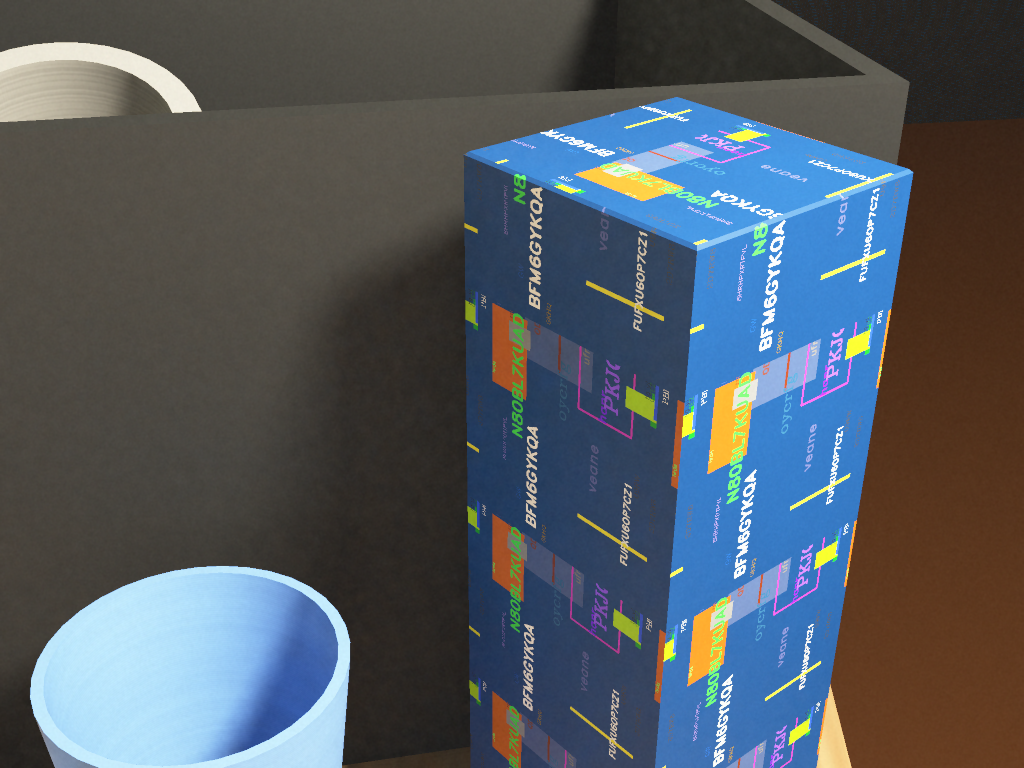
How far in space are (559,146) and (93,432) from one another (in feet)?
0.50

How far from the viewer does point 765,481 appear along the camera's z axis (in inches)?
11.75

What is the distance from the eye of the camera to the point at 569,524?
1.021 feet

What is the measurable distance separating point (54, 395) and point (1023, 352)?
8.815 ft

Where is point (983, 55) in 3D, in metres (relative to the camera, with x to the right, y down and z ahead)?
(1.462, -1.019, 4.053)

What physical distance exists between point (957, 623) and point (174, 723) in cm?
179.6

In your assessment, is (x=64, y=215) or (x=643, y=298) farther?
(x=64, y=215)

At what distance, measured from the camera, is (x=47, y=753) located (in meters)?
0.40

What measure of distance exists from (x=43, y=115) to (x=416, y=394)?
0.20 m

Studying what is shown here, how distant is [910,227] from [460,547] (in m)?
3.17

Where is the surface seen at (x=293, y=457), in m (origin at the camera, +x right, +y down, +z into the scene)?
(-0.062, 0.021, 0.372)

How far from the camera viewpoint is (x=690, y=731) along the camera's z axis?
12.59 inches

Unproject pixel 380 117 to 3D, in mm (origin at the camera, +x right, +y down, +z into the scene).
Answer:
(-33, -67, 330)

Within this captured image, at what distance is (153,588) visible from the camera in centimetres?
35.1

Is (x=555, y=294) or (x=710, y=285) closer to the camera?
(x=710, y=285)

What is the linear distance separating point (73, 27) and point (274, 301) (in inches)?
10.27

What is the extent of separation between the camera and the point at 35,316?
13.24 inches

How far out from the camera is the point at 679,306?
25.9 centimetres

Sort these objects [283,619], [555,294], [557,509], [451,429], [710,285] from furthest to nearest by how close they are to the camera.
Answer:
1. [451,429]
2. [283,619]
3. [557,509]
4. [555,294]
5. [710,285]

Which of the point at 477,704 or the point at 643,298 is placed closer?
the point at 643,298

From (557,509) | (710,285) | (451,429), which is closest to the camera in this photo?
(710,285)

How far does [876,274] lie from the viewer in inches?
11.65

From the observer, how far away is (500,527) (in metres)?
0.34
